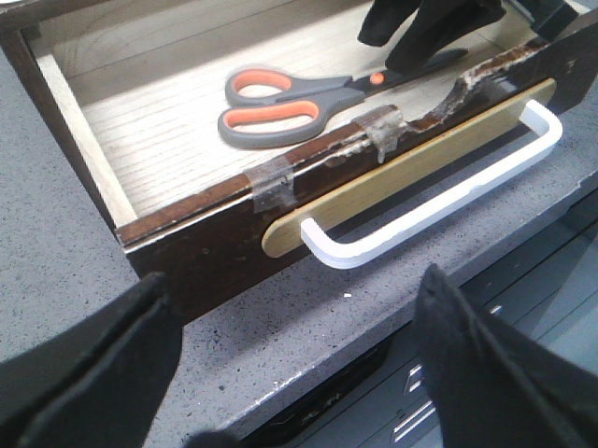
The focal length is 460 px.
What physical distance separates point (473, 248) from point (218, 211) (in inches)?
10.25

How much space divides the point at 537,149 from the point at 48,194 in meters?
0.428

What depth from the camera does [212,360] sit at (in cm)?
32.9

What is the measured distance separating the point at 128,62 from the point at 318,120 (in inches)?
6.54

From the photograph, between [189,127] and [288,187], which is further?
[189,127]

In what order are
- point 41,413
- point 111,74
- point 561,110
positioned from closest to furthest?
point 41,413 < point 561,110 < point 111,74

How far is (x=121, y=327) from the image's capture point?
0.089 m

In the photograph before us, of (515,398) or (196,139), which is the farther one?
(196,139)

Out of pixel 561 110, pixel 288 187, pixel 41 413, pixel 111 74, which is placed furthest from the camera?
pixel 111 74

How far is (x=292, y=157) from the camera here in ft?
0.642

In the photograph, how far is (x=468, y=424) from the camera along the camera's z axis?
0.298 ft

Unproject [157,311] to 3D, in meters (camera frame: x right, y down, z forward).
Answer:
(-0.031, 0.024, 0.100)

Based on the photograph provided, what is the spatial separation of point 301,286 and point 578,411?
0.994 ft

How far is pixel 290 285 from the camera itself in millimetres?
365

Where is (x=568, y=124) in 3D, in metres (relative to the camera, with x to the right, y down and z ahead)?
(0.269, -0.079, 0.462)

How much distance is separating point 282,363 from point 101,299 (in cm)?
15.8

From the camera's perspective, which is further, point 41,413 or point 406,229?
point 406,229

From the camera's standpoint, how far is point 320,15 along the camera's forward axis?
0.394m

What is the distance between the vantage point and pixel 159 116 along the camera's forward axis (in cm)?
32.2

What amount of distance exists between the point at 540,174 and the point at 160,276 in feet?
1.334

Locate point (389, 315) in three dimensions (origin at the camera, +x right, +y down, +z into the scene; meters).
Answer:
(0.067, 0.084, 0.343)

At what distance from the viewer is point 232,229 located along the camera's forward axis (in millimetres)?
197

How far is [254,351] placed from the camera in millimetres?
332
